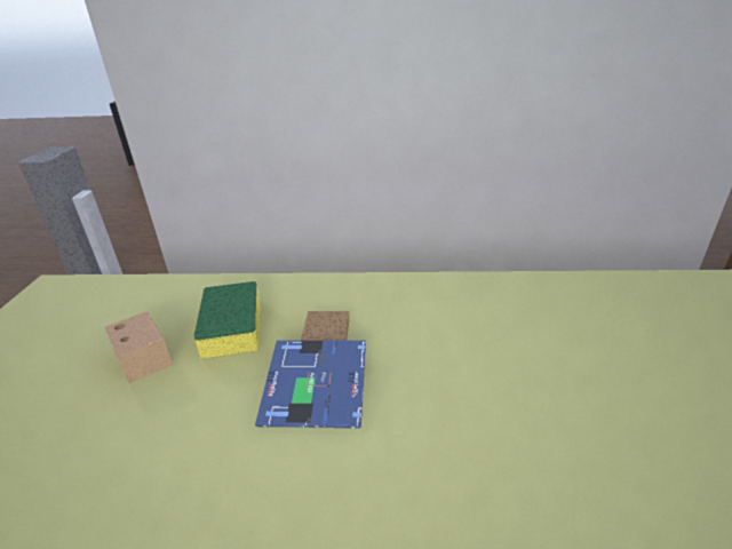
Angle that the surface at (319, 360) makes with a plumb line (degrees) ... 82 deg
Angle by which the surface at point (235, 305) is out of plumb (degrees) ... 90 deg
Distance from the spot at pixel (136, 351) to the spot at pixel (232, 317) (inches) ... 3.8 inches
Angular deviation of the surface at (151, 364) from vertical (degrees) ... 0 deg
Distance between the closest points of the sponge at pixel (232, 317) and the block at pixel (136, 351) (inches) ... 1.1 inches
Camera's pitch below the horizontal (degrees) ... 32 deg
